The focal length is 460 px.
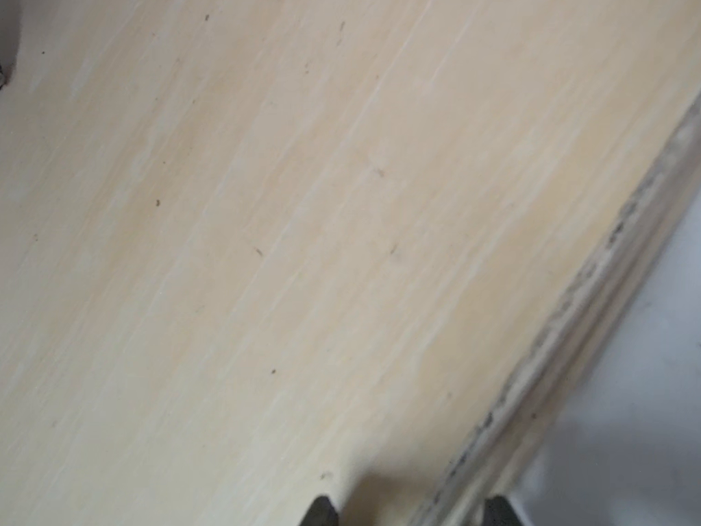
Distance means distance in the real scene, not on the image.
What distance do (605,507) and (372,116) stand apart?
9.7cm

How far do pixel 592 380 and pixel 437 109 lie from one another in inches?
2.63

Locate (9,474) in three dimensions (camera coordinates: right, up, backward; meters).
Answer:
(-0.105, -0.062, -0.161)

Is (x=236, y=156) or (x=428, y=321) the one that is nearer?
(x=428, y=321)

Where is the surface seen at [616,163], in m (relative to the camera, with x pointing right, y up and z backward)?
(0.050, 0.017, -0.080)

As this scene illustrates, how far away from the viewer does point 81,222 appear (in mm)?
170

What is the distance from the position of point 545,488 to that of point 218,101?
13.2 centimetres

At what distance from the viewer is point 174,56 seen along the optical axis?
161 millimetres

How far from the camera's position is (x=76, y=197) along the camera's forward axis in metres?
0.17

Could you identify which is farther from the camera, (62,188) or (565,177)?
(62,188)

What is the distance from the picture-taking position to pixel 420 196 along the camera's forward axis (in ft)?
0.33

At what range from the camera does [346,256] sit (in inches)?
4.25

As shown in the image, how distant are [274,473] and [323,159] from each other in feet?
0.23

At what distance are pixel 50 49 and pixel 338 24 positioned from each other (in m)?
0.15

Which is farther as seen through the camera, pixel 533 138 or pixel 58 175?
pixel 58 175

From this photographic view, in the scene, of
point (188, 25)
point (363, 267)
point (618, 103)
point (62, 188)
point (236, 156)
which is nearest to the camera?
point (618, 103)

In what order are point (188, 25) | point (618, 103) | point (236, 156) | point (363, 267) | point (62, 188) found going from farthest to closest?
point (62, 188) > point (188, 25) > point (236, 156) > point (363, 267) > point (618, 103)

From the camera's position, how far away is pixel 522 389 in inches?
3.27

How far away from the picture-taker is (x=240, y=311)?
0.12 m

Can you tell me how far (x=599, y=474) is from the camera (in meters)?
0.09

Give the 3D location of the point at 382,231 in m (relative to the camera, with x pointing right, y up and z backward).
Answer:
(0.008, 0.007, -0.104)

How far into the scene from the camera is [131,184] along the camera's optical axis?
159 millimetres

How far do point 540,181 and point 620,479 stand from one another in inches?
2.44
